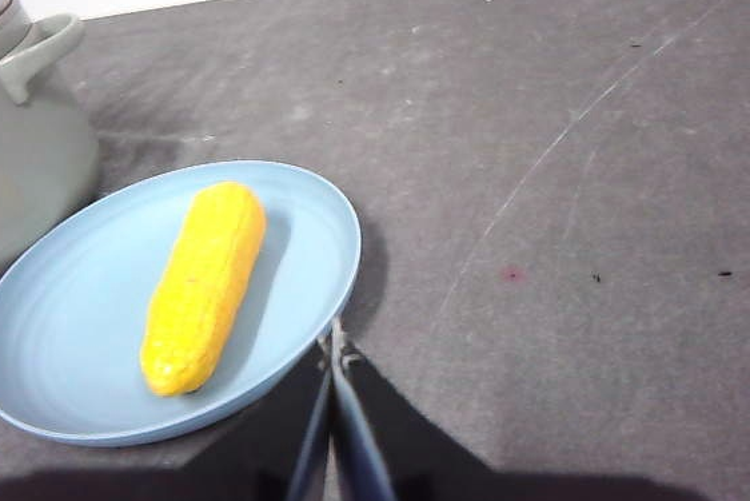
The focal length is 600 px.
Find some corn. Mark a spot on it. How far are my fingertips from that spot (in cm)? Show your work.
Where the fingertips would meet: pixel (332, 353), depth ≈ 13.4 cm
Corn: pixel (199, 291), depth ≈ 26.8 cm
Forward = object depth - fingertip depth = 26.8 - 13.4 = 13.4 cm
Right of the fingertips ≈ -6.0 cm
Down from the fingertips ≈ -0.1 cm
Distance = √(forward² + right² + down²) = √(13.4² + (-6.0)² + (-0.1)²) = 14.7 cm
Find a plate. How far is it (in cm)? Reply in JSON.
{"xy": [60, 325], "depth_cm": 31.6}
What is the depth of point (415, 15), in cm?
57.5
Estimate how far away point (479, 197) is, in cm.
33.7
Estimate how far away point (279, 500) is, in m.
0.070
